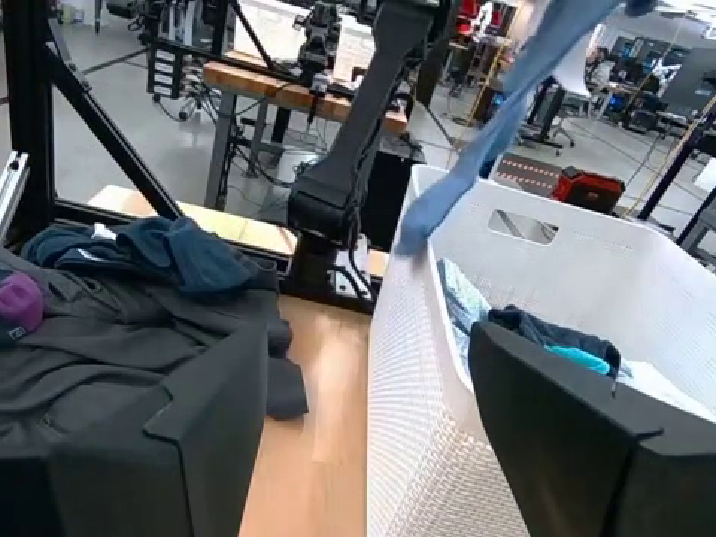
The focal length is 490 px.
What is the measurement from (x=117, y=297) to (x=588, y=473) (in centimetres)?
47.5

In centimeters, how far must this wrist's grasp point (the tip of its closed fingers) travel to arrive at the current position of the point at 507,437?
3.4

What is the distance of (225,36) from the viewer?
199.0cm

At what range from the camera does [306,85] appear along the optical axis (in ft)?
6.05

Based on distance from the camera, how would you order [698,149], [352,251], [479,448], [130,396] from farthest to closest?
[698,149] > [352,251] > [130,396] > [479,448]

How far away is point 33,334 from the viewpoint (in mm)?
401

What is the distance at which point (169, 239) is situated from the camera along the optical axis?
461 mm

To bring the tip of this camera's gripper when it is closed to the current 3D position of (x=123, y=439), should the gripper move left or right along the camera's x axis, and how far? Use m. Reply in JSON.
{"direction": "left", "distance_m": 0.031}

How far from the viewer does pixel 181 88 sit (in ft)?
6.55

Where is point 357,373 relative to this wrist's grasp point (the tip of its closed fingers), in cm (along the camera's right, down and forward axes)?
(-0.4, 10.2, 44.4)

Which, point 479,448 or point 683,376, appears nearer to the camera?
point 479,448

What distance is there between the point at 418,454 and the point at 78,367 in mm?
295

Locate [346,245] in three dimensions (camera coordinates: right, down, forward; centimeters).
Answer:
(-1.6, -2.9, 61.4)

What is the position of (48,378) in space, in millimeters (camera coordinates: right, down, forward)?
(-259, 92, 382)

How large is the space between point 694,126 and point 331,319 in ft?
13.18

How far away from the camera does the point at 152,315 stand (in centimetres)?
46.4

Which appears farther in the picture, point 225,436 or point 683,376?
point 683,376

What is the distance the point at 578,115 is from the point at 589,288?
218.23 inches

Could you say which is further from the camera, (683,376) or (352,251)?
(352,251)

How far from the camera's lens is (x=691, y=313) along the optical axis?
0.50m

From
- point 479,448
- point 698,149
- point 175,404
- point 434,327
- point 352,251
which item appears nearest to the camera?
point 175,404

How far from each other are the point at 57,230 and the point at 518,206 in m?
0.51

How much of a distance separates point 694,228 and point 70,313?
13.361ft

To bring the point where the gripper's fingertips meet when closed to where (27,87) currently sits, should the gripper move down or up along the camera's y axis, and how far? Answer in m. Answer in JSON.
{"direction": "up", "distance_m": 0.223}

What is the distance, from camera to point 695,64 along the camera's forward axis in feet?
12.63

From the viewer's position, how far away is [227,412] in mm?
75

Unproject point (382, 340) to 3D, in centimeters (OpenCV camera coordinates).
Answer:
(2.4, 7.4, 50.1)
